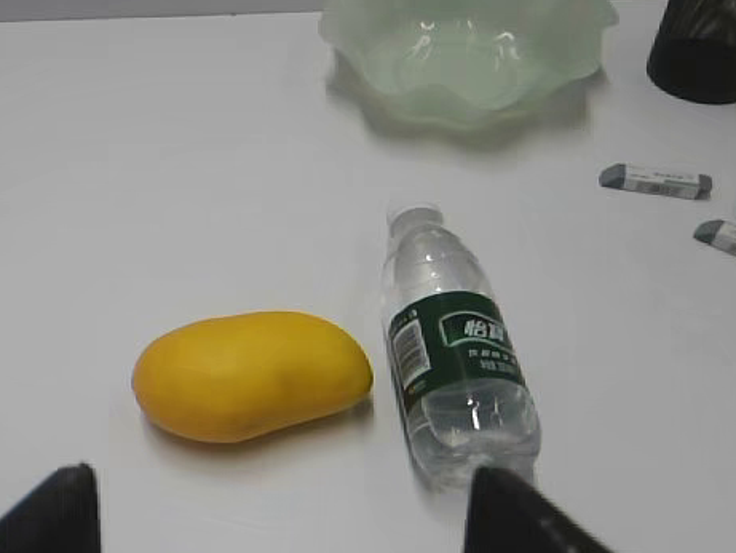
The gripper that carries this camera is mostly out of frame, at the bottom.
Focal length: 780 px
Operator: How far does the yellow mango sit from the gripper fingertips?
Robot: 25.1 cm.
